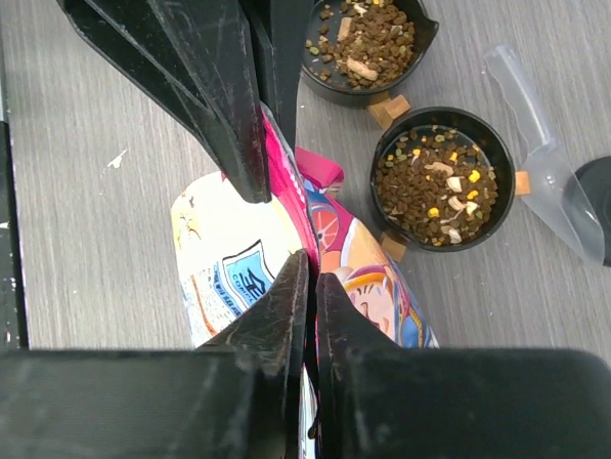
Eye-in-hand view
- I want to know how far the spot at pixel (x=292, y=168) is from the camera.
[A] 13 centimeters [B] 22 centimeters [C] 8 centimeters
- [A]
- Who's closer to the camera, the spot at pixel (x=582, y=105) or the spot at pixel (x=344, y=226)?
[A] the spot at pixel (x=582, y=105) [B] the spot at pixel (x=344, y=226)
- [B]
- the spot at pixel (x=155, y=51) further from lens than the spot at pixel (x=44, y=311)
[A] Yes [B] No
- [B]
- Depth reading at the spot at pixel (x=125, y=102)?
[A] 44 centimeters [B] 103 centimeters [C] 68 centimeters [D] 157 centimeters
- [A]
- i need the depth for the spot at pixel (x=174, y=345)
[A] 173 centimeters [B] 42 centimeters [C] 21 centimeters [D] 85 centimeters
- [B]
